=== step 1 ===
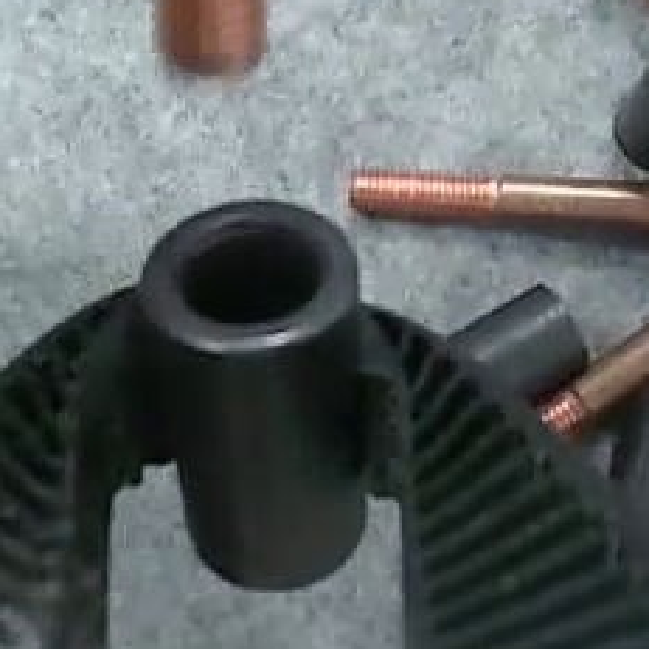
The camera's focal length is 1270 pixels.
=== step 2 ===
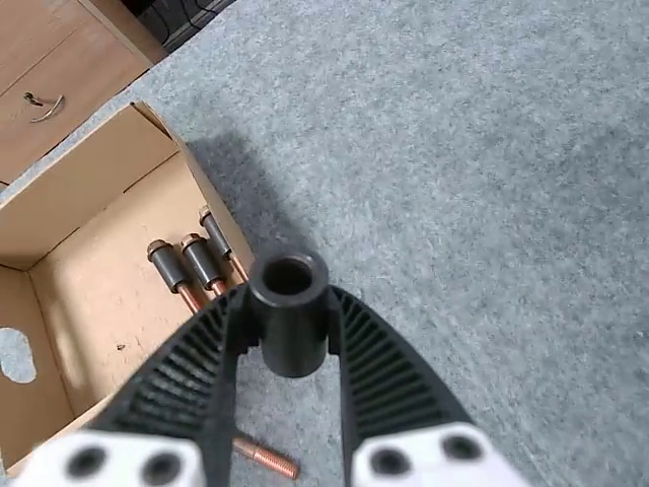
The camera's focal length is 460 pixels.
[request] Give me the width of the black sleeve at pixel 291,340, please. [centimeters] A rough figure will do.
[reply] 2cm
